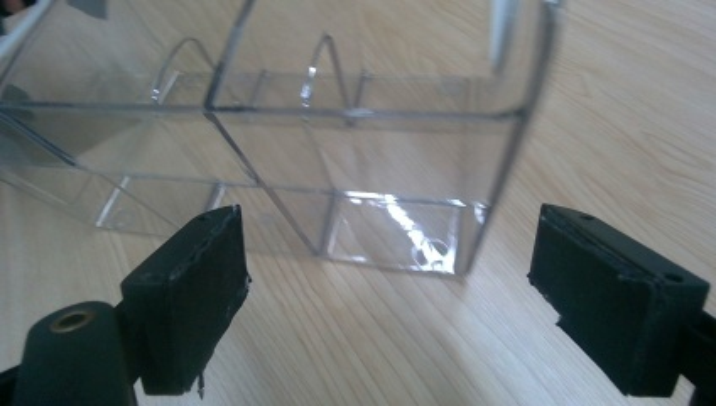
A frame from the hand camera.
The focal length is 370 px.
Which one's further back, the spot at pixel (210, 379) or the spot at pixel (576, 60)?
the spot at pixel (576, 60)
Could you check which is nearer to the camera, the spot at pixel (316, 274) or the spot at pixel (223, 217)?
the spot at pixel (223, 217)
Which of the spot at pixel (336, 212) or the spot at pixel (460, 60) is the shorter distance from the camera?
the spot at pixel (336, 212)
